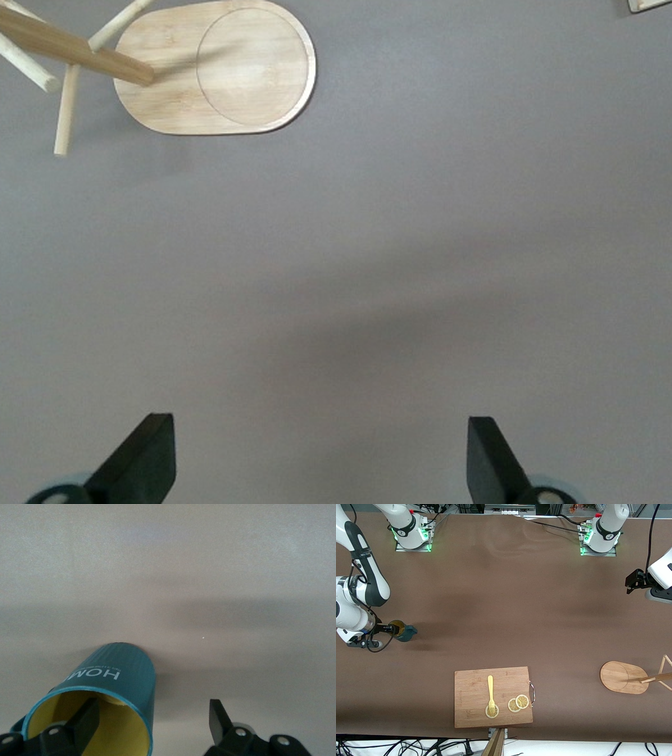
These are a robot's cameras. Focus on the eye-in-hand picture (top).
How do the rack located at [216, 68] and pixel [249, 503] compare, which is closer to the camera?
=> the rack located at [216, 68]
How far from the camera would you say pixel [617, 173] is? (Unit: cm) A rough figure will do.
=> about 52 cm
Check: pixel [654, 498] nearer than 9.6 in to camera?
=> nope
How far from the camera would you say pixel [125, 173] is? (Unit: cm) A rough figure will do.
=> about 56 cm
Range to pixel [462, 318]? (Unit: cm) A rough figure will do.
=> about 56 cm
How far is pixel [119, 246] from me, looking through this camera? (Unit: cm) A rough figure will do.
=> about 58 cm
